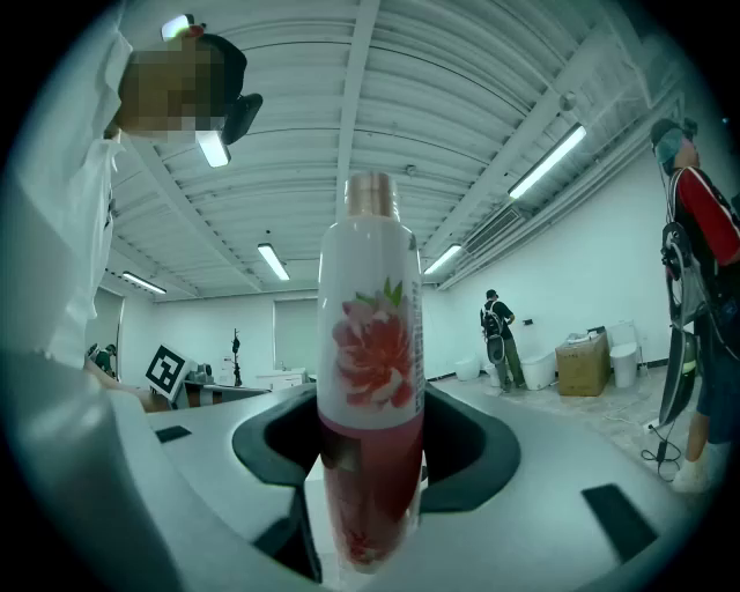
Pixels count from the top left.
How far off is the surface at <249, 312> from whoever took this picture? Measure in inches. Around 150.7 in.
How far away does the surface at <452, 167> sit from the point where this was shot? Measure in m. The camera is 1.677 m from the surface at <452, 167>.
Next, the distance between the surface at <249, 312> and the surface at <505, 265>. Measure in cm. ~610.7 cm
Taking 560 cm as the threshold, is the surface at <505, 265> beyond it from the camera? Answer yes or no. no
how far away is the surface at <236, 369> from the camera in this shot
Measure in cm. Estimated at 274.0 cm.
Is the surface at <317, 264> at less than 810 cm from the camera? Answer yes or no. yes
